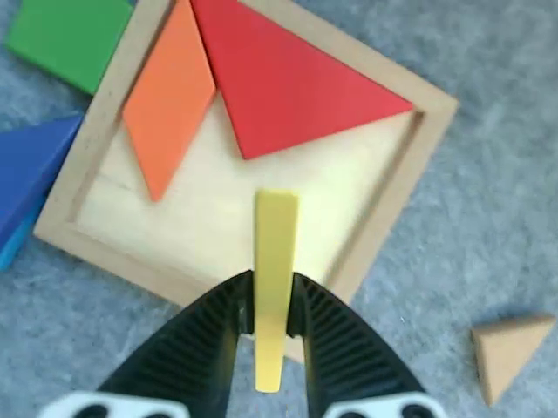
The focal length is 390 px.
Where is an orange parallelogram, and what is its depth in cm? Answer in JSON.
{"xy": [169, 110], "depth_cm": 14.5}
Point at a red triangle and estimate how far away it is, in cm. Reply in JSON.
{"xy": [288, 87], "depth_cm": 14.7}
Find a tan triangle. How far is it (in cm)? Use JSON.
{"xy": [506, 348], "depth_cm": 16.9}
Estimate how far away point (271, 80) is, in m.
0.146
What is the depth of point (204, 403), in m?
0.076
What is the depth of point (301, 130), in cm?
14.9
